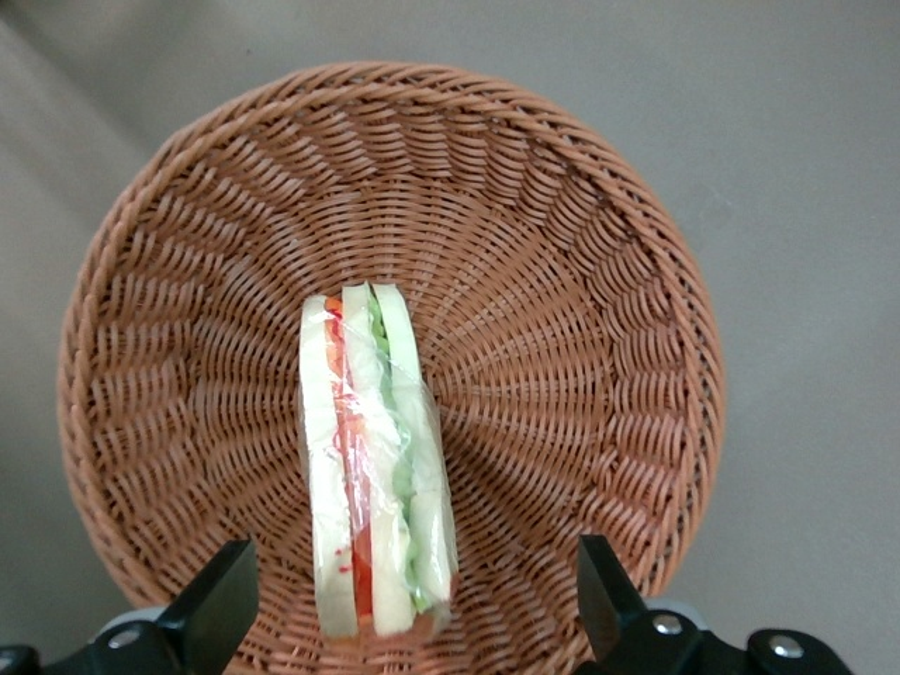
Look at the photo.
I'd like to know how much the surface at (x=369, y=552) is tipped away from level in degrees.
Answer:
16°
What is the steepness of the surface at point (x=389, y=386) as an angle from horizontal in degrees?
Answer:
40°
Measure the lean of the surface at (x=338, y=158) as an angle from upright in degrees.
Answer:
27°
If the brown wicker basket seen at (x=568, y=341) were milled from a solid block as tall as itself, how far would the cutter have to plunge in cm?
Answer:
4.5 centimetres
